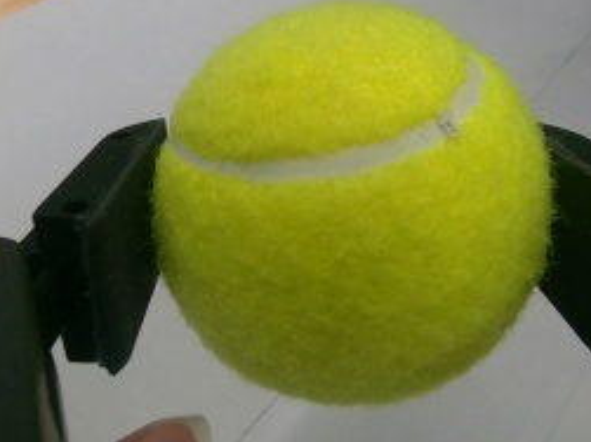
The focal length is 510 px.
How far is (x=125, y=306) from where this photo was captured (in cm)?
8.7

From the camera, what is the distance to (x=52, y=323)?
0.261 feet

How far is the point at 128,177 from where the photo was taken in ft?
0.287

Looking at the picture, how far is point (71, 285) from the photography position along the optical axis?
0.259 ft

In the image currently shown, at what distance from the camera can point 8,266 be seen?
0.073 meters

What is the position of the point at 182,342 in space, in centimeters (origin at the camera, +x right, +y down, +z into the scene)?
(-4.8, 5.1, 22.0)

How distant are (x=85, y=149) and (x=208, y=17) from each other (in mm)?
133

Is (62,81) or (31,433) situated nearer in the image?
(31,433)

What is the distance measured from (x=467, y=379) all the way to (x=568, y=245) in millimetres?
141

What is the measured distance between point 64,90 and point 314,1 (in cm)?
18.1

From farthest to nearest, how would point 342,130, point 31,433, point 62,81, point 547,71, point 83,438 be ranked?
point 547,71 > point 62,81 > point 83,438 > point 342,130 > point 31,433

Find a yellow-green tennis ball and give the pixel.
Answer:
[349,201]

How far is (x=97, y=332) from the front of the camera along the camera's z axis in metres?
0.082

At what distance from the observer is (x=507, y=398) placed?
0.213 meters

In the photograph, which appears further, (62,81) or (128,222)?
(62,81)

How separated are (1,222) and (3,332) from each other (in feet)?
0.705

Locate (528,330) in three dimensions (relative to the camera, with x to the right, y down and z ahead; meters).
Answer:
(0.106, 0.049, 0.230)

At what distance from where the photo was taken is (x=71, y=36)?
32.8cm
